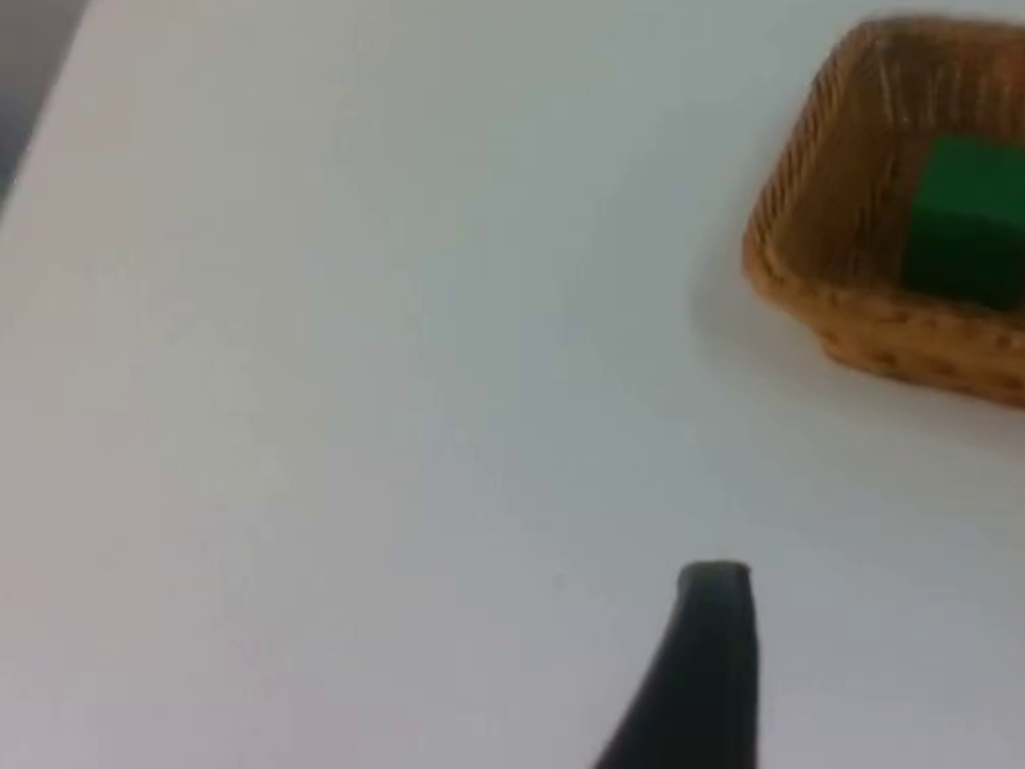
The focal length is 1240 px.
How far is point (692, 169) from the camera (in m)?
0.605
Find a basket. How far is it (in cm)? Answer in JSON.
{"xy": [977, 373], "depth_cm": 47.5}
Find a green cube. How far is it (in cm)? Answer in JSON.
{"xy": [977, 218], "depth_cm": 48.4}
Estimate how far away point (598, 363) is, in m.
0.525
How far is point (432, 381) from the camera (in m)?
0.524
